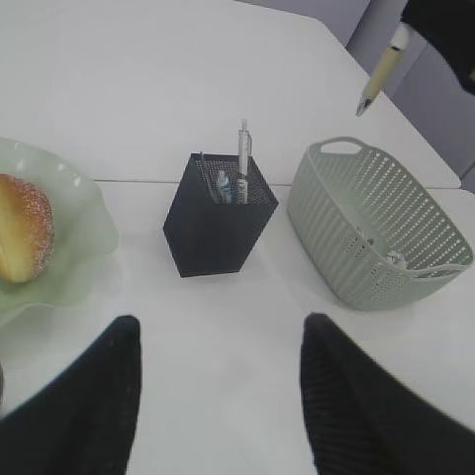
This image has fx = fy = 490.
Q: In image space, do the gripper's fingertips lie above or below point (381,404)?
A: above
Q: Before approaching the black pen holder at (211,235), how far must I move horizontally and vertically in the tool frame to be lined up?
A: left: 0.7 cm, down: 10.7 cm
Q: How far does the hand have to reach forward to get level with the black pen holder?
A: 32.7 cm
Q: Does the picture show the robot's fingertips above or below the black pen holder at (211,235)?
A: below
